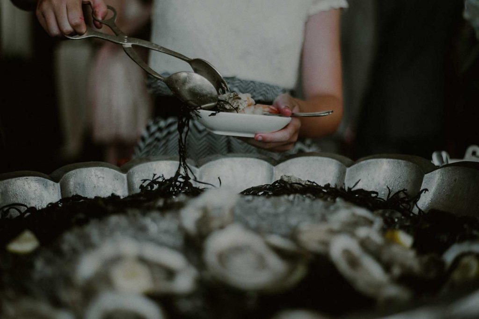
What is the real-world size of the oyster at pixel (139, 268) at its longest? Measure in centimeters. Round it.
Best guess, 10 cm.
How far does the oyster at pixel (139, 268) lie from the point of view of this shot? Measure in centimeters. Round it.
That's 47 cm.
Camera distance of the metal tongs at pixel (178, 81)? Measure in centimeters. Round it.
It's about 78 cm away.
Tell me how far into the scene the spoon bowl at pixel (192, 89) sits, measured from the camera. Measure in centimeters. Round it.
It's roughly 78 cm from the lens.
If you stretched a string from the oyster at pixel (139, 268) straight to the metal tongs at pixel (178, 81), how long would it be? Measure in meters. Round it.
Straight line: 0.37 m.
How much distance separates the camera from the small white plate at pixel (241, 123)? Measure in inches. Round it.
Roughly 29 in from the viewpoint.
